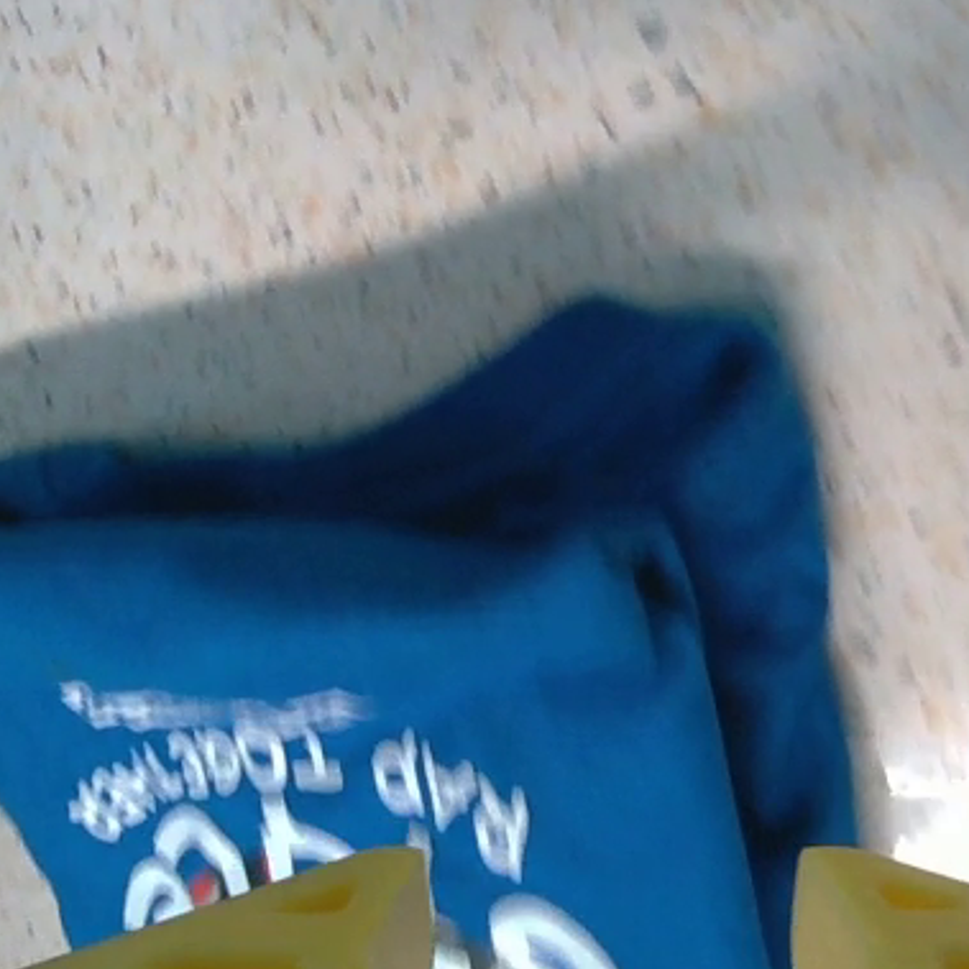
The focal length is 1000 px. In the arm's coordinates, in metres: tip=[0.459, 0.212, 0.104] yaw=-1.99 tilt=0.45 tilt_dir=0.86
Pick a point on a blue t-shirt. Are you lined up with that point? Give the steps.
Blue t-shirt: at (504, 632)
Spot straight below the gripper: (813, 598)
Gap right in the picture ≈ -0.034 m
Gap up in the picture ≈ 0.003 m
Picture right, in the arm's axes = (cos(yaw), sin(yaw)) = (cos(-1.99), sin(-1.99)) = (-0.407, -0.913)
Picture up, in the arm's axes = (-sin(yaw), cos(yaw)) = (0.913, -0.407)
Move = gap right × picture right + gap up × picture up = -0.034 × (-0.407, -0.913) + 0.003 × (0.913, -0.407) = (0.017, 0.030) m
New position = tip + move = (0.459, 0.212) + (0.017, 0.030) = (0.476, 0.242) m
Length of the move = √(0.017² + 0.030²) = 0.034 m
Lined up (within 0.02 m)? 0.034 ≥ 0.02, so no
